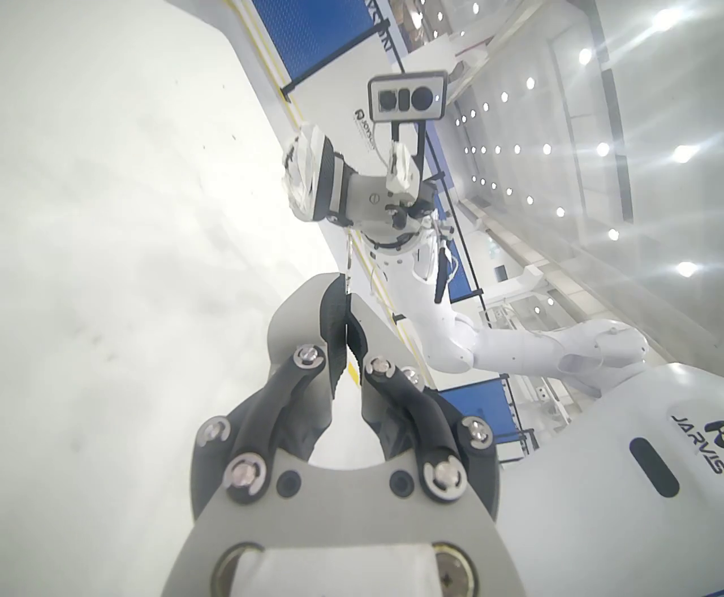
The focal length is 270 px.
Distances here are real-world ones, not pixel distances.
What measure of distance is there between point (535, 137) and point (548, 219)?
156.1 cm

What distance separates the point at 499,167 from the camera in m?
5.96

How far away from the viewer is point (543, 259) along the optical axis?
5.56 meters

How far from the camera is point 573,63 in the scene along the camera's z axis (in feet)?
10.58

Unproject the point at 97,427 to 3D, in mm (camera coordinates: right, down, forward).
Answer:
(-182, 93, 181)

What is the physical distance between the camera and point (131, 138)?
0.27 meters

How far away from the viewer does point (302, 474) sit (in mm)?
63

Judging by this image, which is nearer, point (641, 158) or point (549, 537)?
point (549, 537)

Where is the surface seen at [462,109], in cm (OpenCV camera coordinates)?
(255.7, -431.4, 600.0)

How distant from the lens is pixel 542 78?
3.88m

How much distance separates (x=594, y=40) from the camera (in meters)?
2.75

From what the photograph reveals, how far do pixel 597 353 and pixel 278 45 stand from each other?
10.887 ft

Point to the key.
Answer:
(349, 265)

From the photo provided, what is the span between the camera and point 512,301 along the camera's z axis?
19.395 ft

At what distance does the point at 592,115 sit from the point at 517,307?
370.7 centimetres

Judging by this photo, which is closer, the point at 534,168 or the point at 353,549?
the point at 353,549

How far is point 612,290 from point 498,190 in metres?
3.42

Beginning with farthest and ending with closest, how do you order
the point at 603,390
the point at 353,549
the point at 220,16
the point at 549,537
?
the point at 220,16 → the point at 603,390 → the point at 549,537 → the point at 353,549
